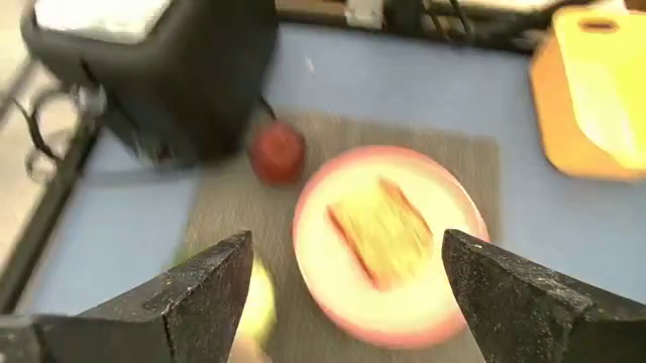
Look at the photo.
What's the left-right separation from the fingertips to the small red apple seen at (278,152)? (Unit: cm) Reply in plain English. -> To line the gripper up with the small red apple seen at (278,152), it needs to move 5.8 centimeters left.
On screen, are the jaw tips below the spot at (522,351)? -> No.
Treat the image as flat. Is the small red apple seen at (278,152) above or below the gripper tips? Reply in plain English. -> The small red apple seen at (278,152) appears above the gripper tips in the image.
